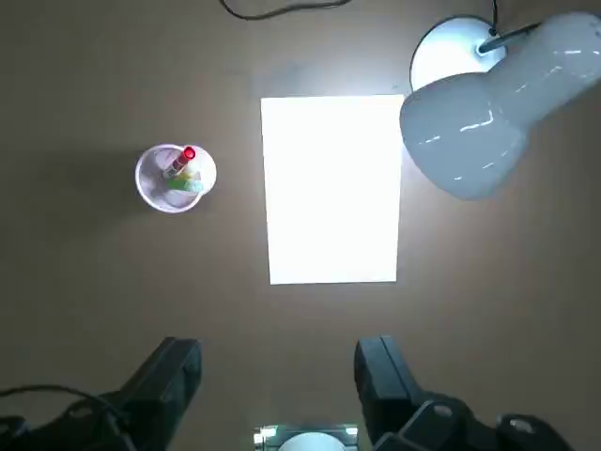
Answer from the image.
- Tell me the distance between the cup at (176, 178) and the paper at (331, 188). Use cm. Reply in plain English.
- The paper at (331, 188) lies at a distance from the cup at (176, 178) of about 23.4 cm.
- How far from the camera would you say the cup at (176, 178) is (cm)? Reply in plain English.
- From where the picture was taken, the cup at (176, 178) is about 48.1 cm away.
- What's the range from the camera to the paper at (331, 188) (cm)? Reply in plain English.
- The estimated depth of the paper at (331, 188) from the camera is 57.5 cm.
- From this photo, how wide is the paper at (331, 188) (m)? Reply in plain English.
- Edge to edge, the paper at (331, 188) spans 0.213 m.
